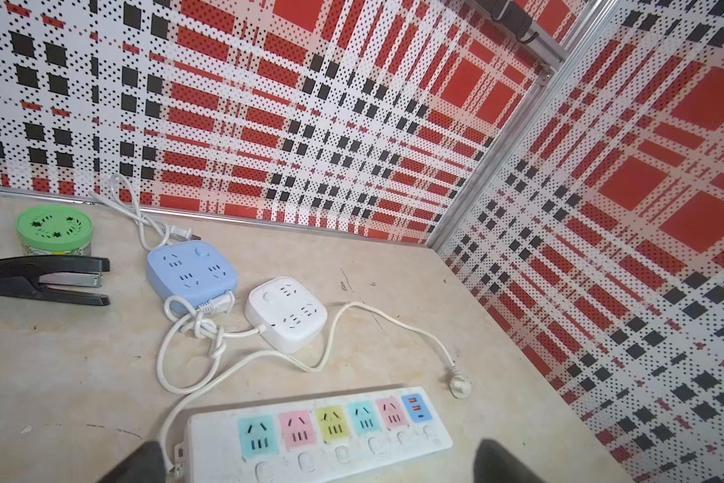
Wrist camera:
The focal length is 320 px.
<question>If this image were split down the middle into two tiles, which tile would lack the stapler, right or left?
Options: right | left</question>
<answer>right</answer>
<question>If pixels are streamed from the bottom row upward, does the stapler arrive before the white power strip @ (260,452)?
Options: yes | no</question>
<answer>no</answer>
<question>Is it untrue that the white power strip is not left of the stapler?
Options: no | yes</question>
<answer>no</answer>
